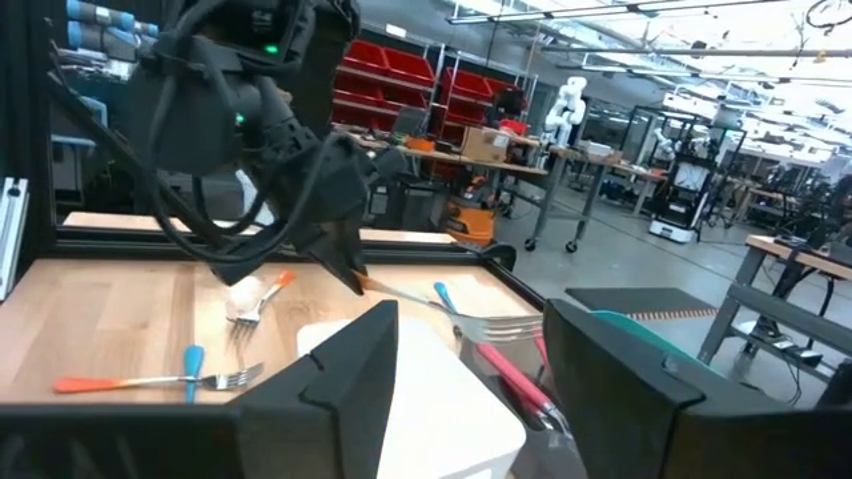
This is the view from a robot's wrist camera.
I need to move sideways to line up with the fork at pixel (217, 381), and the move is 0.219 meters to the left.
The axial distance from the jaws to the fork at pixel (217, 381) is 0.251 meters.
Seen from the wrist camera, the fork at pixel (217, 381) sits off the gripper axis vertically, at 0.223 meters down.
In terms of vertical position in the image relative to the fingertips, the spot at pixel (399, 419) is further down.
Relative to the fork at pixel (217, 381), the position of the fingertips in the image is higher.
